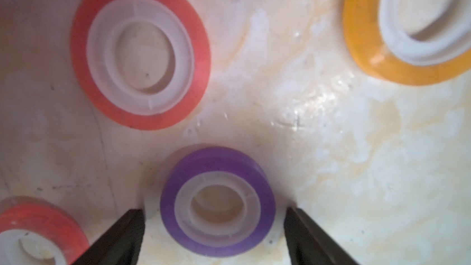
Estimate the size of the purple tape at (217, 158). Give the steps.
Real size ≈ 5.4 cm
Opposite edges: (164, 224), (267, 182)
Size in the image = √((267 − 164)² + (224 − 182)²) = 111 px
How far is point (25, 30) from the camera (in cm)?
7.4
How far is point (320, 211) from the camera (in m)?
0.09
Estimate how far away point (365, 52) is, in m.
0.07
